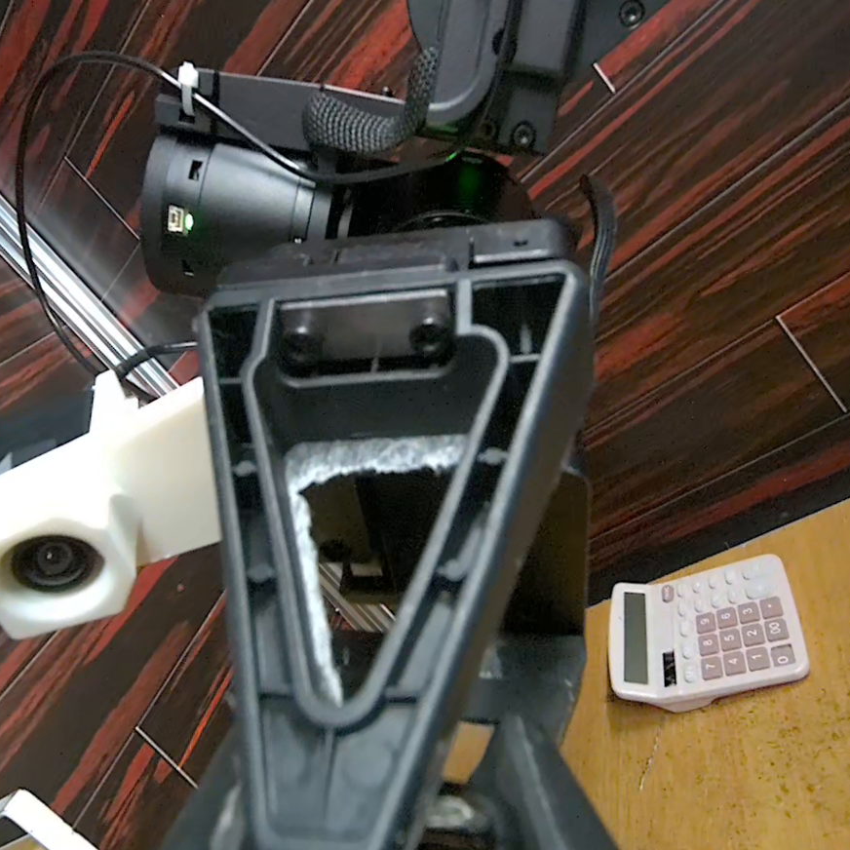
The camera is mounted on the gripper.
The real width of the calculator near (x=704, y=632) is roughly 100 millimeters.
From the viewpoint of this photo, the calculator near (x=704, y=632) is 525 millimeters away.
